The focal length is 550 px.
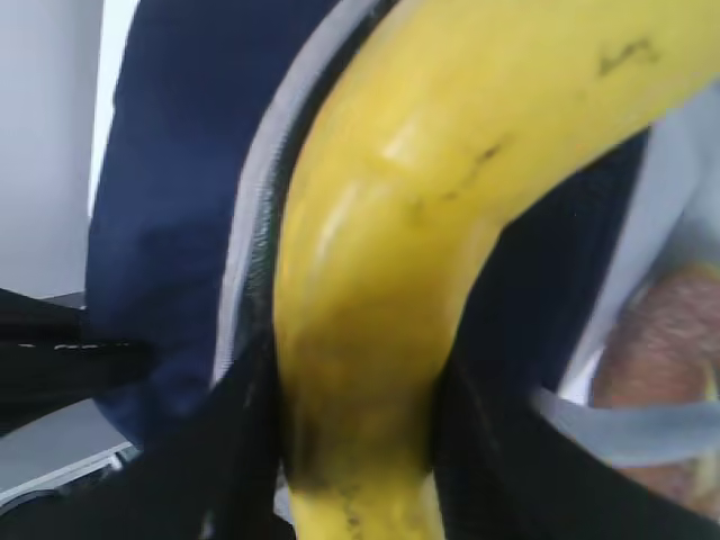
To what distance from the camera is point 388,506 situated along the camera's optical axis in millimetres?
97

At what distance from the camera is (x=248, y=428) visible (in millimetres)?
80

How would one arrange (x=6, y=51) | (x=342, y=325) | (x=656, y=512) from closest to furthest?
(x=656, y=512) < (x=342, y=325) < (x=6, y=51)

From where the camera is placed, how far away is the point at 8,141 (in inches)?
22.90

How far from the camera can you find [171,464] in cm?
7.1

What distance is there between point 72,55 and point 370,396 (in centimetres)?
63.2

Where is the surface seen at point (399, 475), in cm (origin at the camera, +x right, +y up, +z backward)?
(0.6, -3.9, -9.5)

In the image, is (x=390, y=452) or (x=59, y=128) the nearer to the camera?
(x=390, y=452)

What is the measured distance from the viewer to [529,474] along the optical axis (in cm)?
6.8

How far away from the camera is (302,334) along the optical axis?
88 millimetres

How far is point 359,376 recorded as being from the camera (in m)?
0.088

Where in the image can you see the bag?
[170, 203]

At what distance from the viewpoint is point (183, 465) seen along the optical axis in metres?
0.071

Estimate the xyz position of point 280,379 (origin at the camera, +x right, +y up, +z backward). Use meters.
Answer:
(-0.014, -0.023, -0.097)

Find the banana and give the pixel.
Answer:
(383,259)

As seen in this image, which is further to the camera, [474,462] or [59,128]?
[59,128]

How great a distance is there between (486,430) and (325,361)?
0.086ft

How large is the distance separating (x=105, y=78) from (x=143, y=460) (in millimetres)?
606
